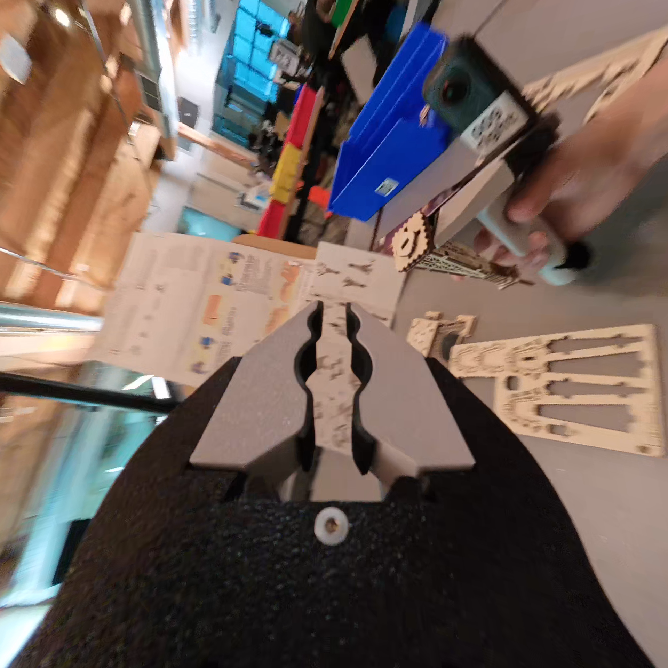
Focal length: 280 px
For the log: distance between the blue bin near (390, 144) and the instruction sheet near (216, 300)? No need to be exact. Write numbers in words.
Four hundred nineteen millimetres
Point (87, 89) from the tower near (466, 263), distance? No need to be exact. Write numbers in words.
Five thousand four hundred fifty-five millimetres
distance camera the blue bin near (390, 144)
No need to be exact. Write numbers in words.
Four hundred seventy-eight millimetres
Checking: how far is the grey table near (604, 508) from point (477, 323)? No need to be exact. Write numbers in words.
One hundred ninety-one millimetres
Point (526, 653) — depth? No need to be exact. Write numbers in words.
Thirty-eight millimetres
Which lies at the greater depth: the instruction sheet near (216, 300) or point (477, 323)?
The instruction sheet near (216, 300)
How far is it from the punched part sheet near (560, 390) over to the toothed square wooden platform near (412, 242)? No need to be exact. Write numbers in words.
One hundred ninety-six millimetres
